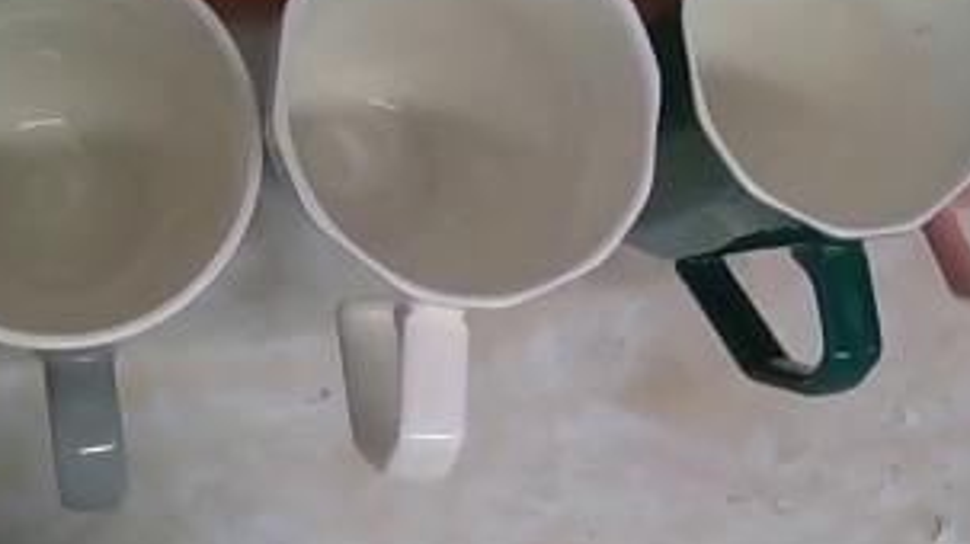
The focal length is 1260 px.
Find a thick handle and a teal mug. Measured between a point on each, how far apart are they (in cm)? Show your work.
Thick handle: at (837, 264), depth ≈ 29.3 cm
Teal mug: at (830, 56), depth ≈ 31.8 cm
Gap across the image ≈ 5.5 cm
Depth gap = 31.8 − 29.3 = 2.5 cm
Distance = √(gap across the image² + depth gap²) = √(5.5² + 2.5²) = 6.0 cm
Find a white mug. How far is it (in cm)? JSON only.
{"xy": [465, 88], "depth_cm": 33.1}
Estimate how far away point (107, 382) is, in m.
0.259
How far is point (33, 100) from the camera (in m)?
0.315
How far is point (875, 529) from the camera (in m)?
0.411
